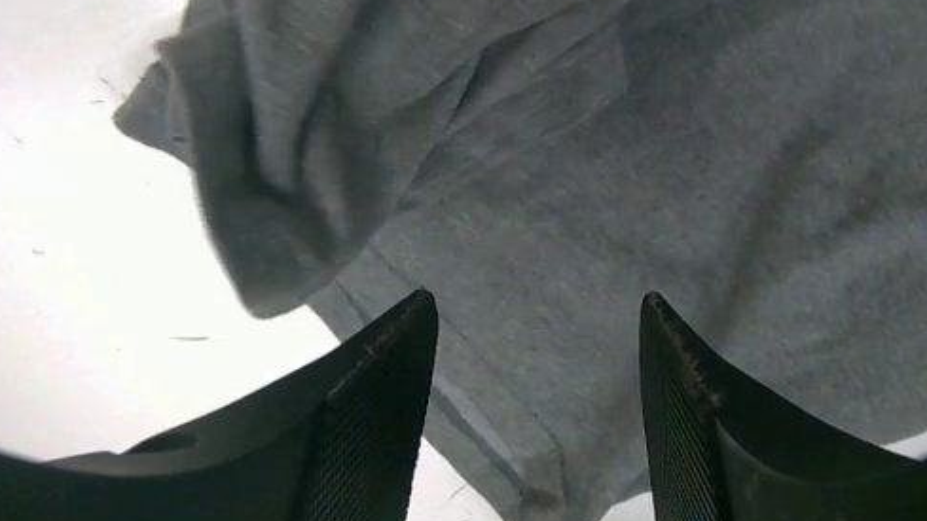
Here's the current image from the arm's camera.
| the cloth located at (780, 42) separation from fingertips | 0.12 m. |
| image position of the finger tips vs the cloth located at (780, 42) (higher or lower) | Lower. |
